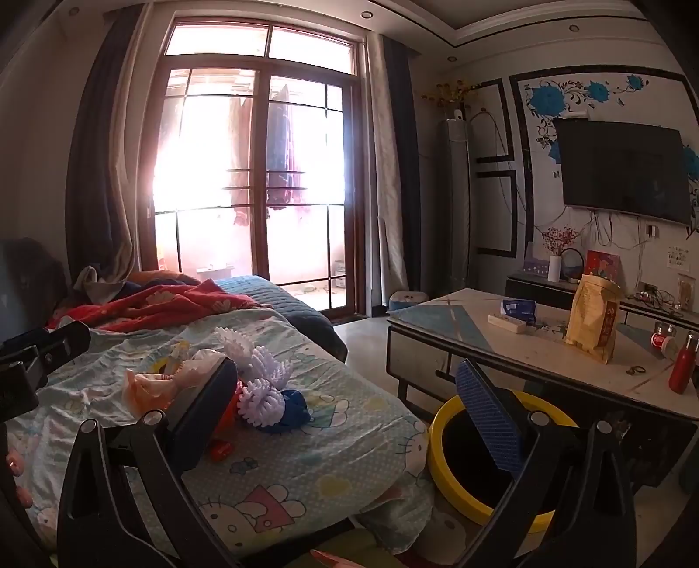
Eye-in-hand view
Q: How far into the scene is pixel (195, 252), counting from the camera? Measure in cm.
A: 161.4 cm from the camera.
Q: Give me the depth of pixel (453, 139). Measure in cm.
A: Depth: 200.3 cm.
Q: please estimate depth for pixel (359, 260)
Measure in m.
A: The depth is 2.289 m.
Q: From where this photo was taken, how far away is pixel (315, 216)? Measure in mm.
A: Roughly 2085 mm.
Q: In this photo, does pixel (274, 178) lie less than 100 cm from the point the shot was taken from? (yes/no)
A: no
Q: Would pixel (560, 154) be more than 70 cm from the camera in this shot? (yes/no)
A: yes
